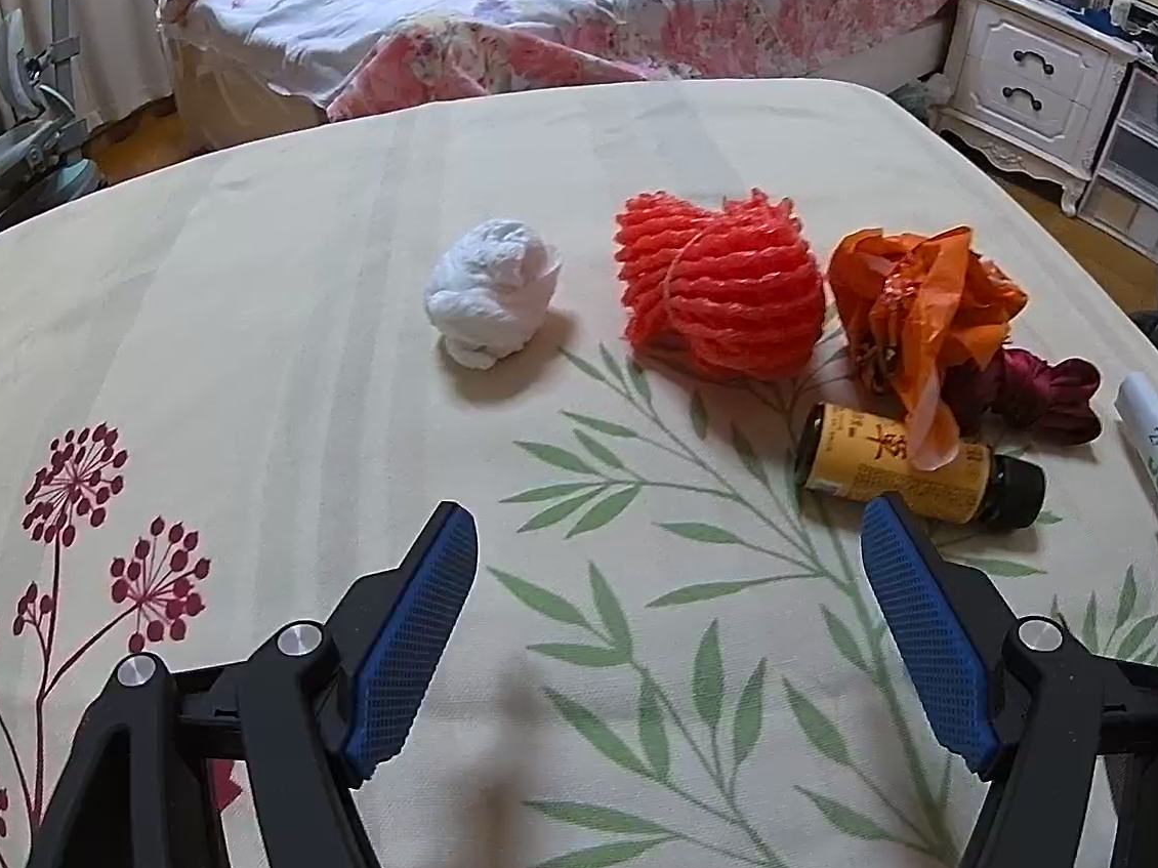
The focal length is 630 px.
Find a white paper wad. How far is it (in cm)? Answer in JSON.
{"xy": [493, 292], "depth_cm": 18.3}
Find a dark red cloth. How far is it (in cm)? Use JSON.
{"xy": [1039, 395], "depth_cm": 17.5}
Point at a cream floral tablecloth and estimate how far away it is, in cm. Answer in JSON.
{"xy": [250, 379], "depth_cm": 18.5}
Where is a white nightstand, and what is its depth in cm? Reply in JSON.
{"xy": [1039, 72], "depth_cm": 142.0}
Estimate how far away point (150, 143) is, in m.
1.72
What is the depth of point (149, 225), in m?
0.25
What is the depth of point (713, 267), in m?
0.17
